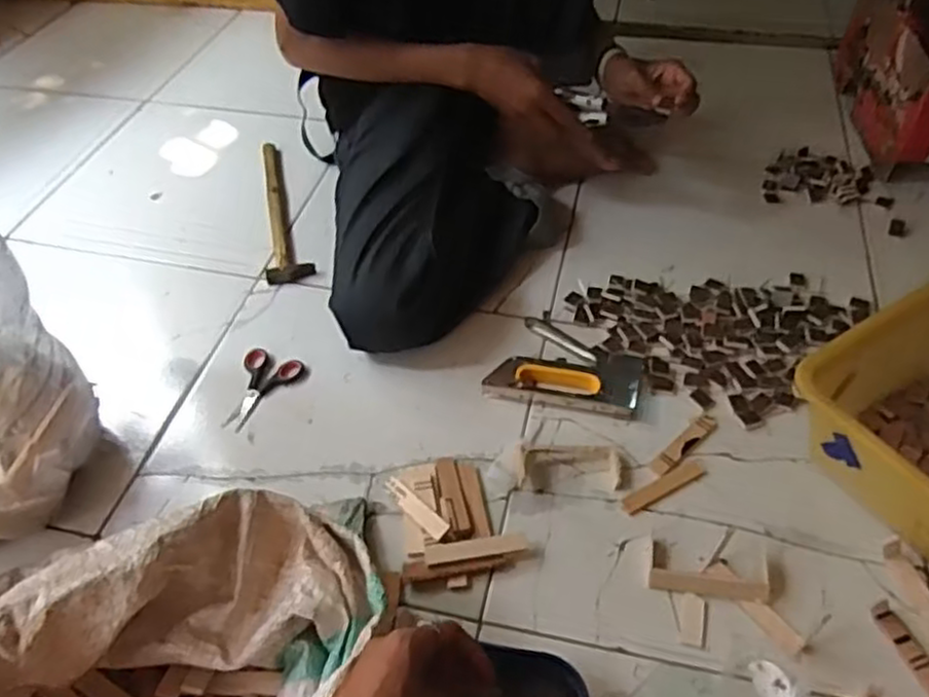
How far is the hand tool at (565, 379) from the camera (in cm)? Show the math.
Edges: (483, 378), (638, 404)
Actual span across the line of sight ≈ 18.6 cm
Span in the image = √((638 − 483)² + (404 − 378)²) = 157 px
Focal length ≈ 740 px
Distance from the camera = focal length × actual span ÷ span in the image = 740 × 18.6 ÷ 157 = 87.7 cm
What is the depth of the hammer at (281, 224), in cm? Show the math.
Edges: (264, 143), (305, 278)
Actual span across the line of sight ≈ 21.1 cm
Span in the image = √((305 − 264)² + (278 − 143)²) = 141 px
Distance from the camera = focal length × actual span ÷ span in the image = 740 × 21.1 ÷ 141 = 110.7 cm
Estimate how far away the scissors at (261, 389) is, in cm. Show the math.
Edges: (263, 348), (237, 432)
Actual span across the line of sight ≈ 10.4 cm
Span in the image = √((263 − 237)² + (432 − 348)²) = 88 px
Distance from the camera = focal length × actual span ÷ span in the image = 740 × 10.4 ÷ 88 = 87.5 cm
